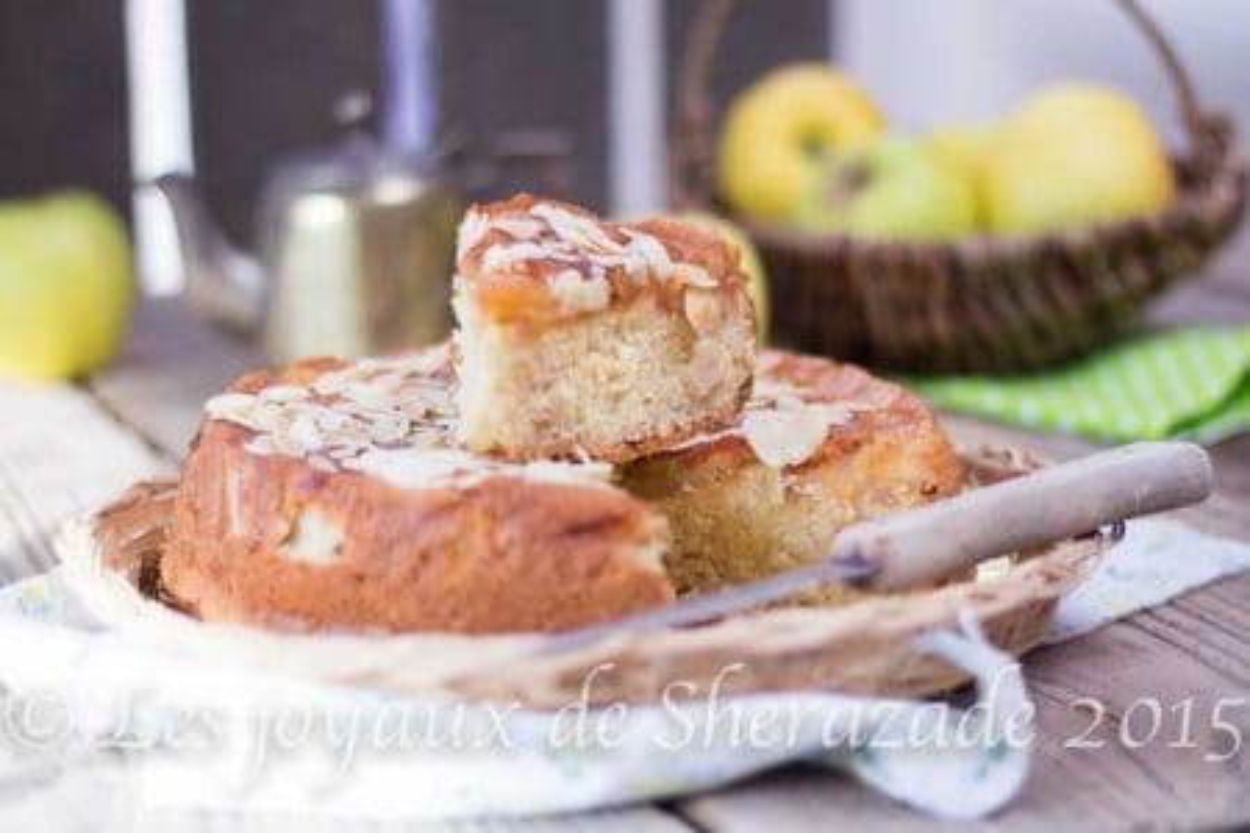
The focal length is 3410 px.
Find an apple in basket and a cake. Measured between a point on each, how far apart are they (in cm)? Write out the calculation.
Apple in basket: at (890, 195), depth ≈ 140.4 cm
Cake: at (543, 451), depth ≈ 96.4 cm
Offset across the image ≈ 16.6 cm
Depth offset = 140.4 - 96.4 = 44.0 cm
Total distance = √(offset across the image² + depth offset²) = √(16.6² + 44.0²) = 47.0 cm
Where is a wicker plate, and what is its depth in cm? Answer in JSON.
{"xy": [629, 659], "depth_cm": 88.0}
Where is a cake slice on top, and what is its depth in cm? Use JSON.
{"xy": [595, 331], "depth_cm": 97.6}
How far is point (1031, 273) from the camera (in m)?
1.380
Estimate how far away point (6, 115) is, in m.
1.853
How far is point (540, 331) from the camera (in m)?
0.962
